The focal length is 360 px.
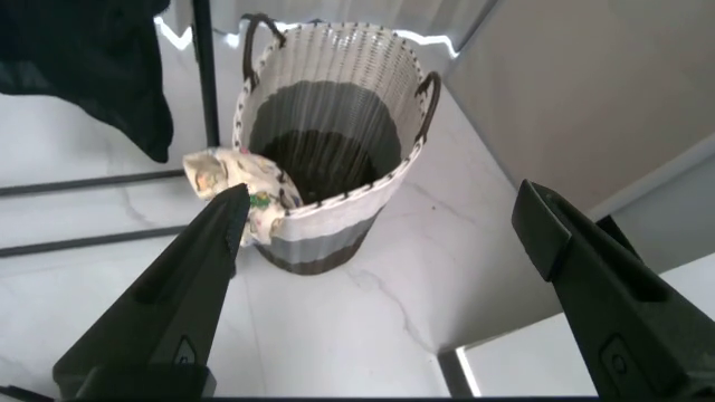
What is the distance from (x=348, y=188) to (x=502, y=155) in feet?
2.152

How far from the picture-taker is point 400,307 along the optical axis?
0.931 metres

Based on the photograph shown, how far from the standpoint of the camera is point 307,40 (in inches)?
28.09

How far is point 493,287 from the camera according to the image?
1046mm

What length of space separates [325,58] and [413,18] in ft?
3.085

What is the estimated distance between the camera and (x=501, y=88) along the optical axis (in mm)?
1303

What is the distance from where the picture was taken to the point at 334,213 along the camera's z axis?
538mm

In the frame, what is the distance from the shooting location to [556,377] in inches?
24.69

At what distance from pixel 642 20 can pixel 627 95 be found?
187mm

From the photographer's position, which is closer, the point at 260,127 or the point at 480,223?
the point at 260,127

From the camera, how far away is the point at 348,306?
0.893m

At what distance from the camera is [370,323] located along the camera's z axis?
2.914ft

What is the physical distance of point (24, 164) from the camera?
2.787 ft

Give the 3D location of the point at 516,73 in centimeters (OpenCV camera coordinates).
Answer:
(56.3, -44.3, 124.2)

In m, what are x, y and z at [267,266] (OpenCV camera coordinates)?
(-0.215, 0.163, 0.892)

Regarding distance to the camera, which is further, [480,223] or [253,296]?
[480,223]

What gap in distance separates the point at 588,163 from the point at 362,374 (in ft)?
2.948

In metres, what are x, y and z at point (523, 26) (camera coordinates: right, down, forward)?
(0.571, -0.589, 1.204)

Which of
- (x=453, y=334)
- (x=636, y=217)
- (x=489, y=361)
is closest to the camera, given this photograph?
(x=489, y=361)

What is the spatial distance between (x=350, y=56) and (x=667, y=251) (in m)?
1.091

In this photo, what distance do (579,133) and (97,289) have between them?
134.1 centimetres

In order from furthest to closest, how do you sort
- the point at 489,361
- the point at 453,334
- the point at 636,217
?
the point at 636,217, the point at 453,334, the point at 489,361
